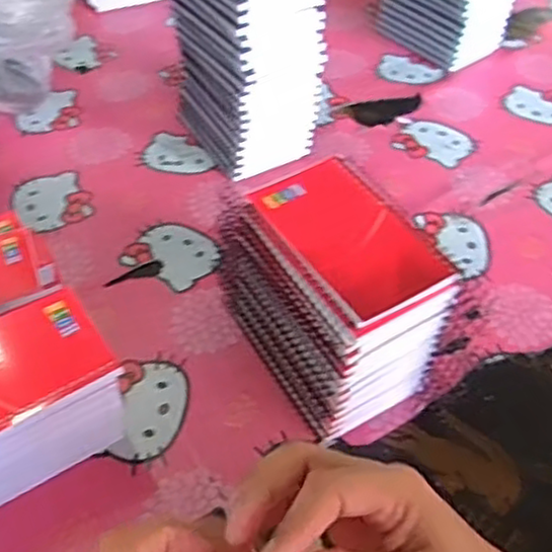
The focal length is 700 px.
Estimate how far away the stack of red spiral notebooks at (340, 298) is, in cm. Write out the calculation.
Opposite edges: (260, 187), (408, 399)
Real span ≈ 18.5 cm
Span in pixels = sqrt((408 - 260)^2 + (399 - 187)^2) = 259 px
Distance = focal length * real span / span in pixels = 700 * 18.5 / 259 = 50.0 cm
